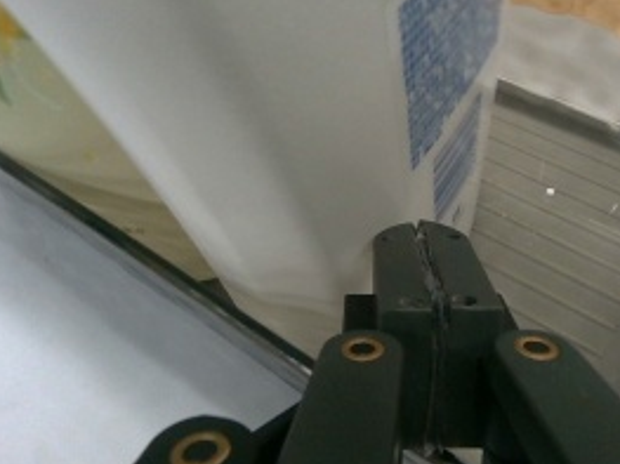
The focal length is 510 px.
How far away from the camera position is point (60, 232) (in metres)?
0.214

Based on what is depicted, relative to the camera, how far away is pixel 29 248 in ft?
0.697

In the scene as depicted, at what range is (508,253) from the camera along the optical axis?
173 millimetres

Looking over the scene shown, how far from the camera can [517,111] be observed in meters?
0.200

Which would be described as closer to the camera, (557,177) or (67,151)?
(67,151)

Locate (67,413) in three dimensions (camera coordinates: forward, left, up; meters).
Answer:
(0.177, 0.078, -0.059)

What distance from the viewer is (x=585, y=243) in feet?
0.555

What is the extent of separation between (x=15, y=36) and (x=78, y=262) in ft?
0.416

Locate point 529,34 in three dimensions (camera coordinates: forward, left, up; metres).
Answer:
(0.185, -0.083, 0.075)

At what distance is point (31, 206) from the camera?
0.730 feet

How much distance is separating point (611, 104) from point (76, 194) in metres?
0.183

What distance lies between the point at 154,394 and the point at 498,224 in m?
0.131

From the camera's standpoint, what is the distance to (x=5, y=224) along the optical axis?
220mm

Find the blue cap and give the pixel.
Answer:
(229, 107)

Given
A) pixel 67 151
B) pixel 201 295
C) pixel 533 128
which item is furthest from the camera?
pixel 533 128

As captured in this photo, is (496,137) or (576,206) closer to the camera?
(576,206)

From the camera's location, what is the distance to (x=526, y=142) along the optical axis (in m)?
0.193

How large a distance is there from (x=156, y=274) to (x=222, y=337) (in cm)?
7.3
